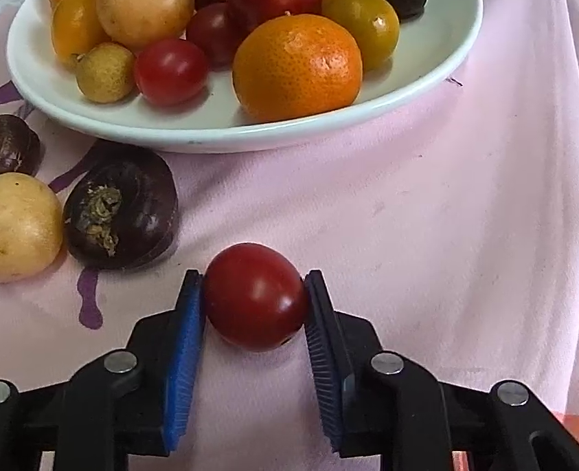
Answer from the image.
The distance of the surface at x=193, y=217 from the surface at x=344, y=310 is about 63 millimeters.
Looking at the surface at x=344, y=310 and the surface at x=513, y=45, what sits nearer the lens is the surface at x=344, y=310.
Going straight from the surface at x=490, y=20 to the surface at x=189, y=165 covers 199 millimeters.
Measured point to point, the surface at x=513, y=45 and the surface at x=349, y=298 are 179 millimeters apart.
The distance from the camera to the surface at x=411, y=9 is 189 millimeters.
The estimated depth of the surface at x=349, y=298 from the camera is 136 millimeters.
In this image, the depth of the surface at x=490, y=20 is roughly 213 millimeters.
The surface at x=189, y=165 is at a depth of 163 millimeters.
